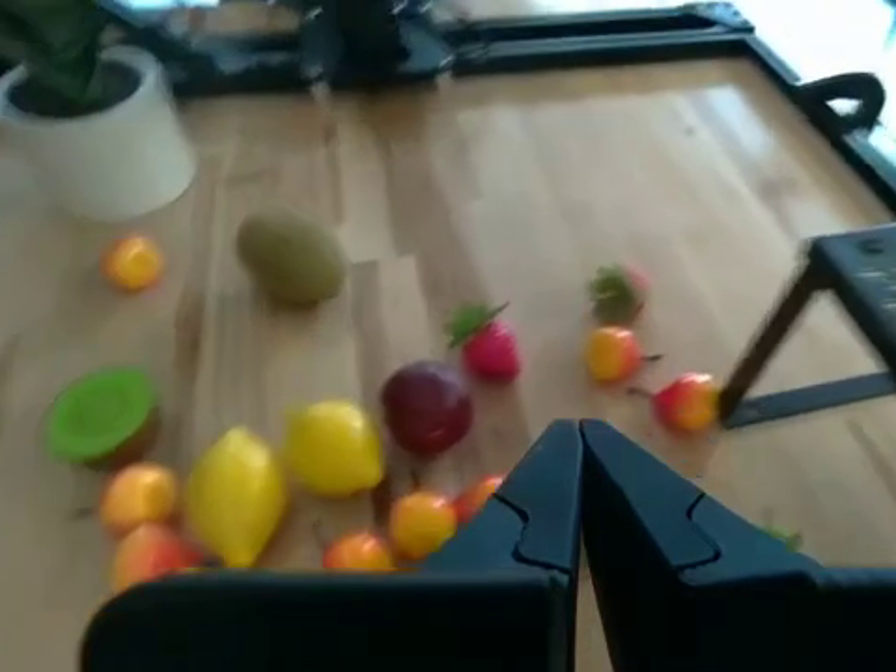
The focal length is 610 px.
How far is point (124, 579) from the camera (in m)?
0.247
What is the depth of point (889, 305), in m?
0.216
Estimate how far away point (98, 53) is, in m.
0.365
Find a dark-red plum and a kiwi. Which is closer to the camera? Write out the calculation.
Dark-red plum: at (424, 406), depth ≈ 29.2 cm
Kiwi: at (294, 260), depth ≈ 34.8 cm
Compare the depths: 29.2 < 34.8
Answer: dark-red plum
